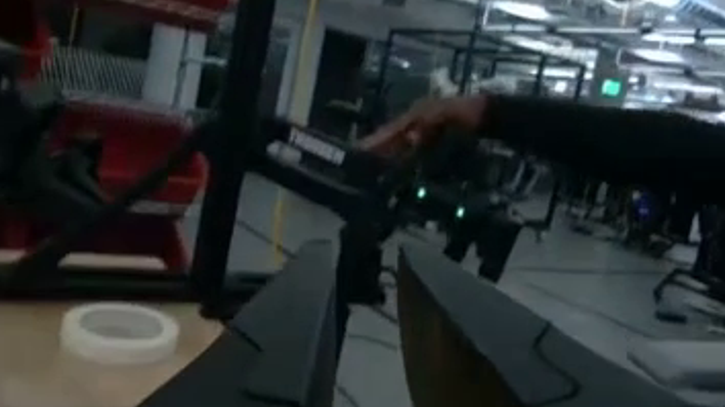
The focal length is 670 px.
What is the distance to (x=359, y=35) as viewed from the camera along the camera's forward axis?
4824 millimetres

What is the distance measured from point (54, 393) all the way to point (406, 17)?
4.829 m

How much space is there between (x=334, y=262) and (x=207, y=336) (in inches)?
24.79

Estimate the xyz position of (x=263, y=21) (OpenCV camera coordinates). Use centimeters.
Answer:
(-11.6, -21.1, 74.7)

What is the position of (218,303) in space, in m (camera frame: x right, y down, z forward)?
(-0.173, 0.118, 0.785)

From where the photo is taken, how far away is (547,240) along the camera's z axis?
523.1 cm

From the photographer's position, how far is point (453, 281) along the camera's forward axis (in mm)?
90

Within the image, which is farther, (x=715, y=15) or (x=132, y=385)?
(x=715, y=15)

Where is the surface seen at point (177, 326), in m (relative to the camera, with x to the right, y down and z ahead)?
(-0.185, 0.121, 0.653)

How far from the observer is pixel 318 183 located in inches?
38.54

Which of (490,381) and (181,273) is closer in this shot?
(490,381)

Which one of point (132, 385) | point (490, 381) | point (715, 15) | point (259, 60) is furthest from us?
point (715, 15)

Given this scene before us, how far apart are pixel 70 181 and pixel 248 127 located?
0.228 meters

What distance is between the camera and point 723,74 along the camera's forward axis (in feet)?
17.441

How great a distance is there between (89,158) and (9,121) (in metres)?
0.088

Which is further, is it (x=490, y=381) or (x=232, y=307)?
(x=232, y=307)

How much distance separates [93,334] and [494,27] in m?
4.886

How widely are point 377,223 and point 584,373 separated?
0.874 meters

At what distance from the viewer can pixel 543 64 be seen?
203.66 inches

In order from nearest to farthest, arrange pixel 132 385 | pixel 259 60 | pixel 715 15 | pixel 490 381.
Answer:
pixel 490 381, pixel 132 385, pixel 259 60, pixel 715 15

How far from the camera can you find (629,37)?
523.6 centimetres

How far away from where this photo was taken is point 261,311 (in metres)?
0.077

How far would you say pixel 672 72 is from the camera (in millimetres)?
5326
